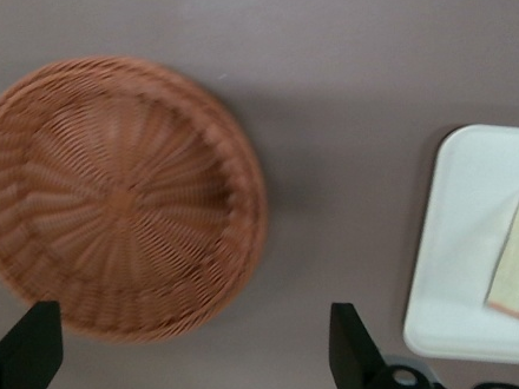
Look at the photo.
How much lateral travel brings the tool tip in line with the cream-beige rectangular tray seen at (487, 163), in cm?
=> 27.3 right
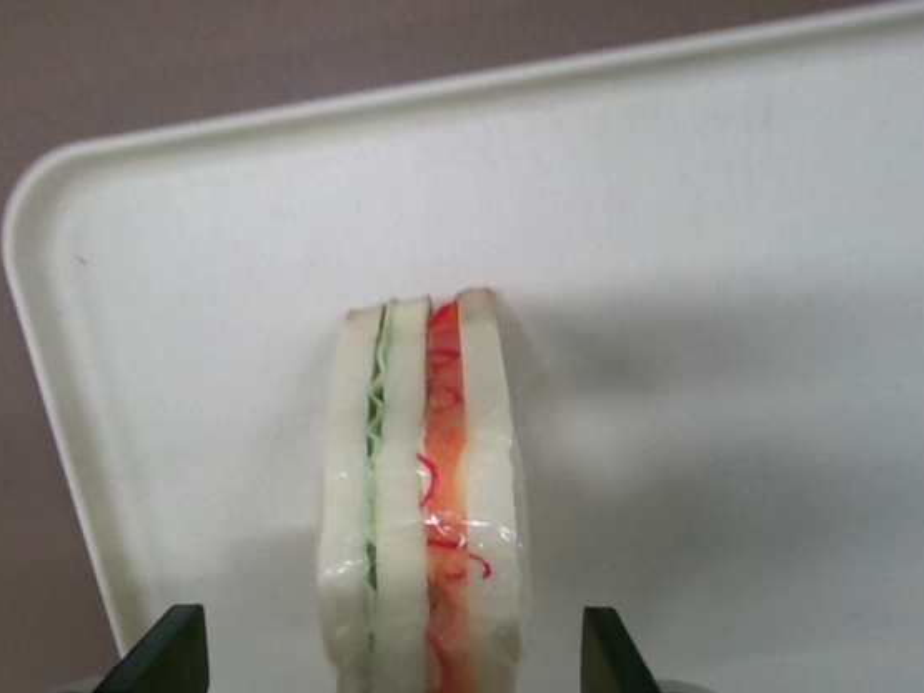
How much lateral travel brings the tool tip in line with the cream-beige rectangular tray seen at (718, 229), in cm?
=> 9.4 right
